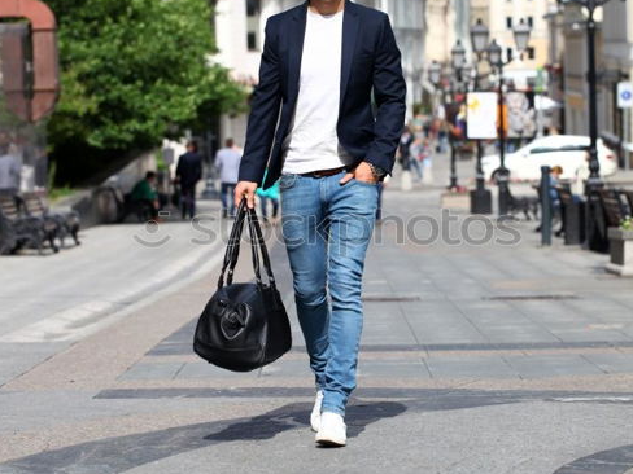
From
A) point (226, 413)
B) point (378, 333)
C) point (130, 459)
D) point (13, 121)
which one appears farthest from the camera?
point (13, 121)

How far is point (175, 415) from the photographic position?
801 cm

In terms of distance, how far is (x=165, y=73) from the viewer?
4082 cm

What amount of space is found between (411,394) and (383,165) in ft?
5.96

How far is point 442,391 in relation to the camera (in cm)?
882

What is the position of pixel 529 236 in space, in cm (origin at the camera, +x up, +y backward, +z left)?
(1, -3170, -352)

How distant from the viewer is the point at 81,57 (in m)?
39.3

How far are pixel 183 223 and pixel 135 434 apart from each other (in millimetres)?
31719

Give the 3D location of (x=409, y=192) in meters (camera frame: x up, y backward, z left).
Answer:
(1.32, -56.79, -2.74)

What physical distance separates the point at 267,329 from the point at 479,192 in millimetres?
35283

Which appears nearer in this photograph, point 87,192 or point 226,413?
point 226,413

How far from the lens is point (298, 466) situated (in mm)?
6538

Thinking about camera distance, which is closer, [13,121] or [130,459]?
[130,459]

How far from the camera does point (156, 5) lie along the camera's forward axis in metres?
41.5

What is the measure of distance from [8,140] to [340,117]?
20141 millimetres

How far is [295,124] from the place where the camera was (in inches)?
285

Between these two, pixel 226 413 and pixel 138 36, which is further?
pixel 138 36

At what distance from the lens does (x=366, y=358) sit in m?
10.8

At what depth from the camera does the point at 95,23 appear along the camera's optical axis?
40.3 metres

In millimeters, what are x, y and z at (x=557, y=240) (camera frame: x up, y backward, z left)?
(-50, -29558, -3705)

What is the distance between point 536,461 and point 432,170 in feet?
225

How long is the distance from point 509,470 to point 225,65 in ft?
208

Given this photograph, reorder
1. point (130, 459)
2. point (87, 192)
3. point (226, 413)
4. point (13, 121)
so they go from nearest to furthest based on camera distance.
1. point (130, 459)
2. point (226, 413)
3. point (13, 121)
4. point (87, 192)
